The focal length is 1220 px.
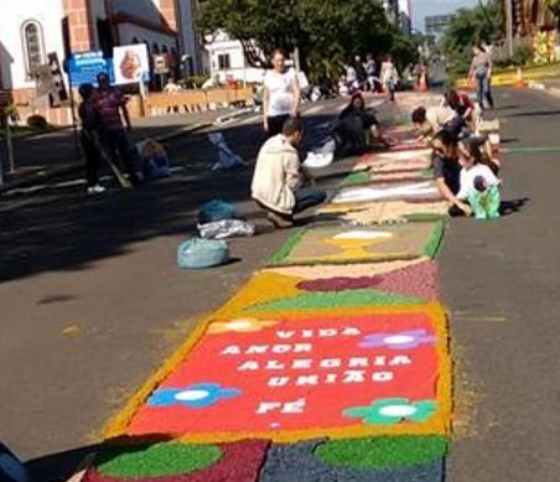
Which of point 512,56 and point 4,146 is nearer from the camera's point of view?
point 4,146

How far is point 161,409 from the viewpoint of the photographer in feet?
20.3

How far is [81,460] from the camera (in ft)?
18.0

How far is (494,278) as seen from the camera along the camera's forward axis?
9.25 meters

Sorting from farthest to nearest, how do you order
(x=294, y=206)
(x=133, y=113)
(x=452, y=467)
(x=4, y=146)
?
(x=133, y=113), (x=4, y=146), (x=294, y=206), (x=452, y=467)

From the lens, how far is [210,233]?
1239 cm

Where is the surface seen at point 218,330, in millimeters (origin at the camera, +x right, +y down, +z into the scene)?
(-402, 584, 7989)

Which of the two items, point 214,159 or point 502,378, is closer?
point 502,378

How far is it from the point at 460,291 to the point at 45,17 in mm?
58030

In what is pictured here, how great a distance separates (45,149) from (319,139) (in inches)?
448

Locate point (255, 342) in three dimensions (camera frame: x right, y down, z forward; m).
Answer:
(-0.15, 0.63, 7.55)

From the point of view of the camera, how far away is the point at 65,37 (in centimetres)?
2896

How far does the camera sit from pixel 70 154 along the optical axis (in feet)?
101

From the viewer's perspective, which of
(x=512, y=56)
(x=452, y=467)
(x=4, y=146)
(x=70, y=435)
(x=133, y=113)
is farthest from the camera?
(x=512, y=56)

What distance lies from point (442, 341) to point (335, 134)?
14453 mm

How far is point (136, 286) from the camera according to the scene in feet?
33.6

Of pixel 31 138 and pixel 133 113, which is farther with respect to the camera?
pixel 133 113

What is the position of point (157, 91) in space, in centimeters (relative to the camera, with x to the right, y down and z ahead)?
(-665, -816, 6673)

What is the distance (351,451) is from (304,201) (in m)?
8.95

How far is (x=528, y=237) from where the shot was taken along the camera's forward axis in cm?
1119

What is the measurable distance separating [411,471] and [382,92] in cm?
5214

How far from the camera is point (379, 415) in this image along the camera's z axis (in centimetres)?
578

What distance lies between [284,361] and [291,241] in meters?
4.98
